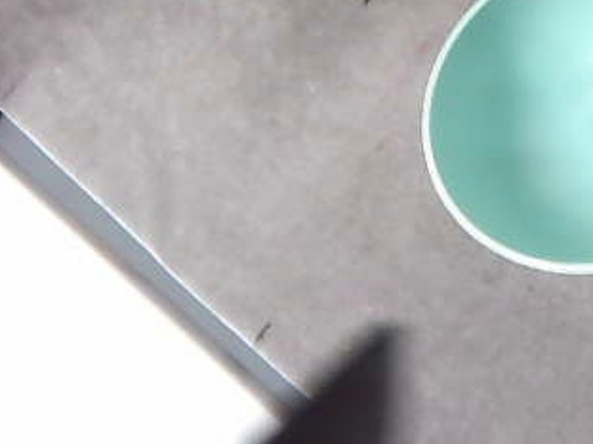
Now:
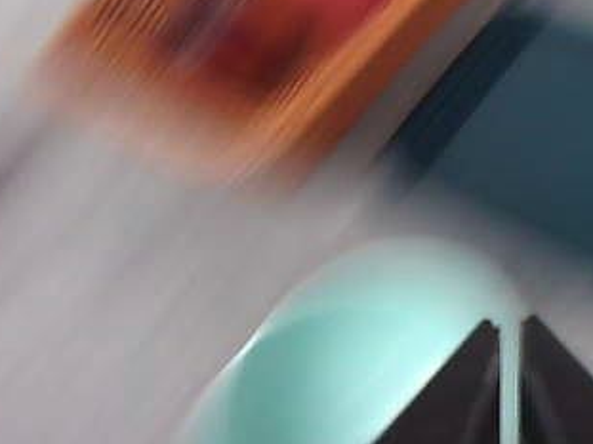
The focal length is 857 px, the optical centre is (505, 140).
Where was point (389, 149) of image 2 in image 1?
out of view
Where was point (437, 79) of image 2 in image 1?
out of view
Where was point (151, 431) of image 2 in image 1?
[346, 140]
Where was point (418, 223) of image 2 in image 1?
out of view
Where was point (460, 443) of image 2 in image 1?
on the gripper
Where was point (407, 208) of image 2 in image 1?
out of view
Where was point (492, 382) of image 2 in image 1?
on the gripper
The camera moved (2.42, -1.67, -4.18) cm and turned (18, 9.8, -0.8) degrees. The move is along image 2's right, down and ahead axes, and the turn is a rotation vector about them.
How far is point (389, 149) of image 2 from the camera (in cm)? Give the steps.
Same point in image 1: out of view, so can't triangulate
Estimated depth ≈ 46.9 cm
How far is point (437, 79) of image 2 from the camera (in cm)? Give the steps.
Same point in image 1: out of view, so can't triangulate
Estimated depth ≈ 49.0 cm
